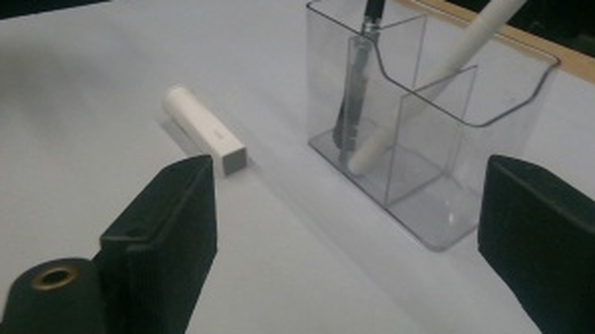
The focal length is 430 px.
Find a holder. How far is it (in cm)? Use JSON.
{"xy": [432, 124], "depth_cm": 20.0}
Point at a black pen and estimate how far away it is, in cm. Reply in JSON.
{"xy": [345, 132], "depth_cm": 26.4}
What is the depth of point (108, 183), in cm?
28.0
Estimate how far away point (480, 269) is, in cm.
23.1
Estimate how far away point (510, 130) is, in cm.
20.2
